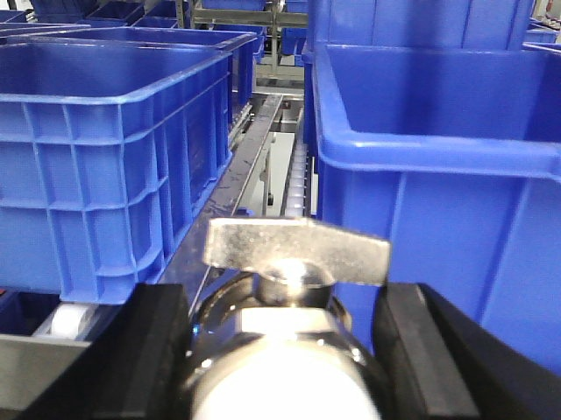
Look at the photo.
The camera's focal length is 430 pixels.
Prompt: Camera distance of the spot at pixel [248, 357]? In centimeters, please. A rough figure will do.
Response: The depth is 8 cm.

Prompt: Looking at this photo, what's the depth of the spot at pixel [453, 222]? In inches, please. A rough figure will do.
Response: Looks like 10 in.

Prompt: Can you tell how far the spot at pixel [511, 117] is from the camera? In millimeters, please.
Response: The spot at pixel [511, 117] sits about 649 mm away.

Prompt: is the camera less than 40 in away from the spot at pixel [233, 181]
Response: yes

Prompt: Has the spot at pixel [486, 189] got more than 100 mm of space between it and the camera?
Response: yes

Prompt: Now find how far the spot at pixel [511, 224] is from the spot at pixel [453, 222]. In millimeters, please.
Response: Looks like 32 mm.

